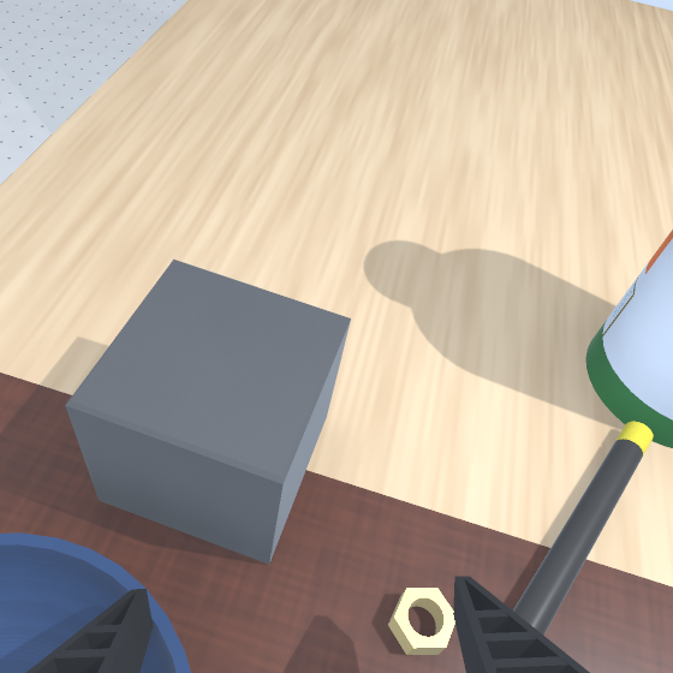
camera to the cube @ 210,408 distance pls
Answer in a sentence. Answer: Relative to the camera, the cube @ 210,408 sits at a depth of 153 mm.
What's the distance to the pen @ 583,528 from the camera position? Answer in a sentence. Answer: The camera is separated from the pen @ 583,528 by 197 mm.
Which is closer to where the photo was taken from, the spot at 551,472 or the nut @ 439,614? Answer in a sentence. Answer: Of the spot at 551,472 and the nut @ 439,614, the shallower in depth is the nut @ 439,614.
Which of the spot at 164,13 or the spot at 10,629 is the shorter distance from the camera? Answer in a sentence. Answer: Of the two, the spot at 164,13 and the spot at 10,629, the one nearest the camera is the spot at 10,629.
